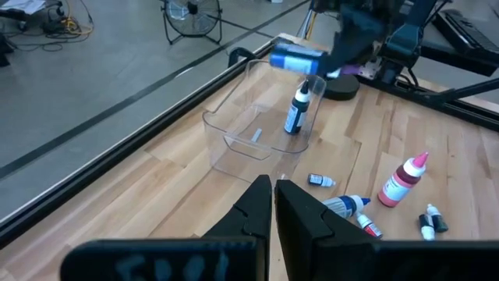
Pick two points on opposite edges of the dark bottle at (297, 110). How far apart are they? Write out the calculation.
True size ≈ 11.5 cm
Edges: (291, 134), (306, 80)
Size in the image = sqrt((306 - 291)^2 + (134 - 80)^2) = 56 px
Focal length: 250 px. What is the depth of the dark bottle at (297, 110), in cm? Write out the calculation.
Depth = focal length * true size / size in the image = 250 * 11.5 / 56 = 51.3 cm
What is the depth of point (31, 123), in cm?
159.3
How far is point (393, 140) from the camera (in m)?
0.569
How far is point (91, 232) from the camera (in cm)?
34.2
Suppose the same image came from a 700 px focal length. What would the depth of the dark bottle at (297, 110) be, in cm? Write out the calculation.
Depth = focal length * true size / size in the image = 700 * 11.5 / 56 = 143.8 cm
